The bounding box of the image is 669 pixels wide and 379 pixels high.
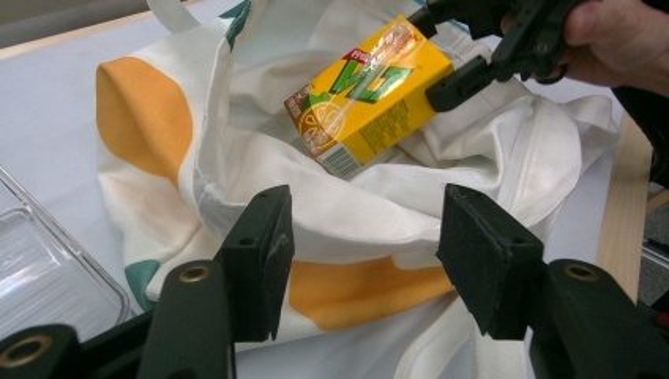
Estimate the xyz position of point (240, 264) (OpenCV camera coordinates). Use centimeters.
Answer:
(-2.1, 1.6, 7.5)

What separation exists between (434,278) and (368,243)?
64mm

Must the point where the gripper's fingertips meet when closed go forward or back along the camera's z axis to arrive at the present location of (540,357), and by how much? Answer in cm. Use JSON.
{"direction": "back", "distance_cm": 4.4}

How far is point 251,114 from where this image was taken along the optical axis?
0.289 meters

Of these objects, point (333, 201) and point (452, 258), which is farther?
point (333, 201)

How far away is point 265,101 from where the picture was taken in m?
0.289

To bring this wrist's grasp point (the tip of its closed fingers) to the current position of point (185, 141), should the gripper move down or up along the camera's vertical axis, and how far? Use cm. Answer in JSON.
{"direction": "up", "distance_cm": 3.4}

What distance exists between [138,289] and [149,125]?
0.291 feet

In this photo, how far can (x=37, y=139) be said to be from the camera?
0.252 metres

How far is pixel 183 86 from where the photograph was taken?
0.210 m

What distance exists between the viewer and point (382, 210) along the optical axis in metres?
0.185

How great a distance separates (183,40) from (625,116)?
1.502ft

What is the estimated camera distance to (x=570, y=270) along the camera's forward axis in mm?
68

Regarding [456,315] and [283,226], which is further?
[456,315]

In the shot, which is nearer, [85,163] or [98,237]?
[98,237]

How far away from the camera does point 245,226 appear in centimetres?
8.4

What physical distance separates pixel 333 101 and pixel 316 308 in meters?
0.140

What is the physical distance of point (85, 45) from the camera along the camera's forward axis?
1.120 ft

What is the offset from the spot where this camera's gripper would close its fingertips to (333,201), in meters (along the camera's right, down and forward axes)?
(-0.010, -0.002, 0.062)

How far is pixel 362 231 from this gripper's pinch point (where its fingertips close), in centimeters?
6.2

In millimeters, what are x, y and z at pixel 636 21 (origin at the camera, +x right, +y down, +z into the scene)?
(179, -100, 202)

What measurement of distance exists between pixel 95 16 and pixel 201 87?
174.0 centimetres

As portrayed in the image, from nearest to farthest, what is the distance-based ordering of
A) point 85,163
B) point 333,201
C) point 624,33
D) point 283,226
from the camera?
point 283,226, point 333,201, point 624,33, point 85,163

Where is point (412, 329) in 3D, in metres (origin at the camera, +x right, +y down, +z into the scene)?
(0.044, 0.080, 0.195)

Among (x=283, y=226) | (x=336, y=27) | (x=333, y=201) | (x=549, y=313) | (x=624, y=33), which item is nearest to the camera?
(x=549, y=313)

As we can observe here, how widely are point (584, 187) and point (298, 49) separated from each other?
0.284 metres

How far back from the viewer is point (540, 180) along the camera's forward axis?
20.7 centimetres
